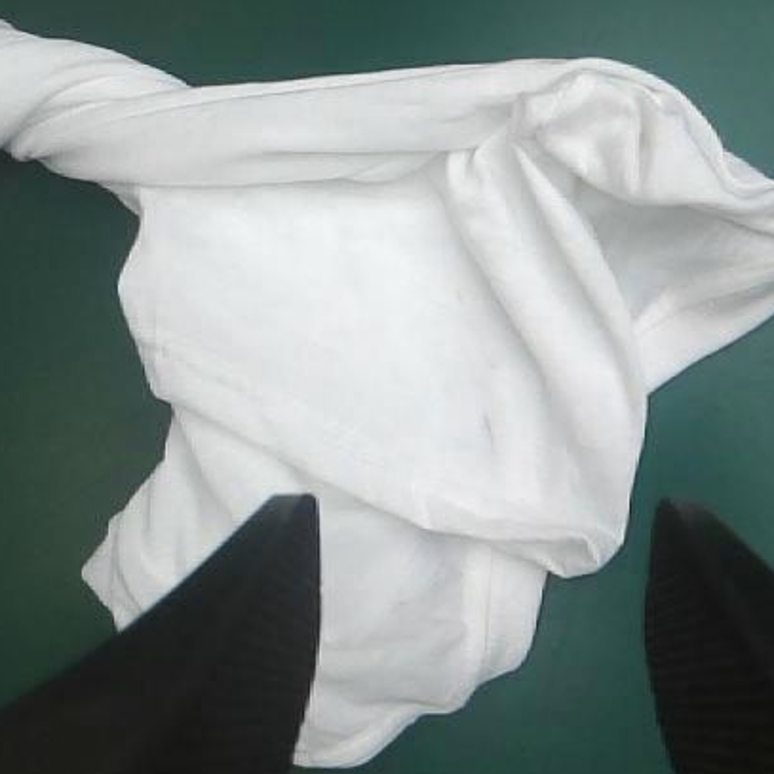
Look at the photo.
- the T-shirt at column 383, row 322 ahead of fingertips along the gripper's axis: 19.6 centimetres.
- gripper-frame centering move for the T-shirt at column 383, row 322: Left by 3.3 centimetres, down by 4.2 centimetres.
